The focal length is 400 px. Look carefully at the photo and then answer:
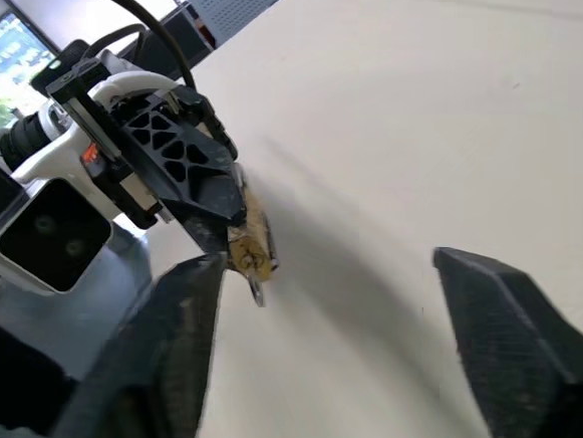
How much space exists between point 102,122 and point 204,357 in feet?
0.37

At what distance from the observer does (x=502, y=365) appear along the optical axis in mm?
70

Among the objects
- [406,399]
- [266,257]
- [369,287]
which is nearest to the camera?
[266,257]

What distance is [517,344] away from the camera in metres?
0.07

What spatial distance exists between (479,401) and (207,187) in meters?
0.10

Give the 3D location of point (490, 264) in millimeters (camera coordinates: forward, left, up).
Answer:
(82, -42, -10)

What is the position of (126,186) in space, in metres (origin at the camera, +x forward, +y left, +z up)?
(0.171, 0.072, 0.014)

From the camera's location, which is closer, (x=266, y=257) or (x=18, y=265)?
(x=266, y=257)

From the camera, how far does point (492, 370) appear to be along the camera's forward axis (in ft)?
0.24

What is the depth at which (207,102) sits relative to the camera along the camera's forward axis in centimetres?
18.2

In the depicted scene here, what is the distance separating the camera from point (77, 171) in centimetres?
17.2

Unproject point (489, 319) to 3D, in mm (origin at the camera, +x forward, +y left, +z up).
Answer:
(75, -38, -19)

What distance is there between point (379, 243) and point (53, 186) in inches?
7.33

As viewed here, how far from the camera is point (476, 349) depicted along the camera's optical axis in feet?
0.26

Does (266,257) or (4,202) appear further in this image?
(4,202)

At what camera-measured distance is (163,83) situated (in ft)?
0.61

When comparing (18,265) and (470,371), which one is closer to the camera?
(470,371)

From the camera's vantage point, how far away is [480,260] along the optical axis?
0.09m

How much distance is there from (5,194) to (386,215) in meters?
0.21

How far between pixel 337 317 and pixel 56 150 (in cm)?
17.4

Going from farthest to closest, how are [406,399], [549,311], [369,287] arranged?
[369,287] > [406,399] > [549,311]

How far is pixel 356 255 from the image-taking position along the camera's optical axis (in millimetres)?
262
